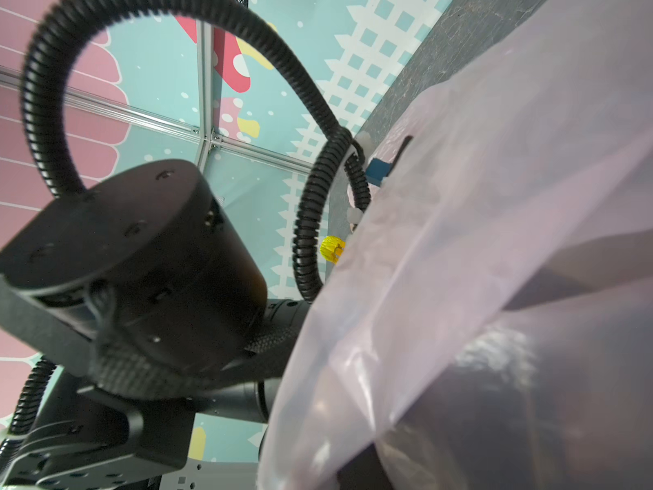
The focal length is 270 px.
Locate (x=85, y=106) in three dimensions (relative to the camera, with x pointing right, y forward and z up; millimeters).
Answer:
(-673, 784, 364)

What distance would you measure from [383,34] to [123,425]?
0.70 meters

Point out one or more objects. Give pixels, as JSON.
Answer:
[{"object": "bag film", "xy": [546, 212]}]

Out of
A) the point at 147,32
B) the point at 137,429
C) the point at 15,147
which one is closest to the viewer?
the point at 137,429

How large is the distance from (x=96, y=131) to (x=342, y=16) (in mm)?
736

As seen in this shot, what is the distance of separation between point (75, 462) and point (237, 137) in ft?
2.95

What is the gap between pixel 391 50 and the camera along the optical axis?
0.60 m

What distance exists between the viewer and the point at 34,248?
0.09 m

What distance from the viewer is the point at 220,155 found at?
0.91 m

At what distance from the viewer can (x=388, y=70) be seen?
2.093 feet

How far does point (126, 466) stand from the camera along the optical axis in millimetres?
130

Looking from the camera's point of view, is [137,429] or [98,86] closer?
[137,429]

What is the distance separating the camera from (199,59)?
0.63 metres

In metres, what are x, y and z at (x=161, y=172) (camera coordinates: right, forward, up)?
(-0.058, 0.099, 0.024)

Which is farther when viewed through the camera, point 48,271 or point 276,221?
point 276,221

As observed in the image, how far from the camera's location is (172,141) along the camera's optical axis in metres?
0.86

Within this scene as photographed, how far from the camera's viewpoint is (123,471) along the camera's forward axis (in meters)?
0.13
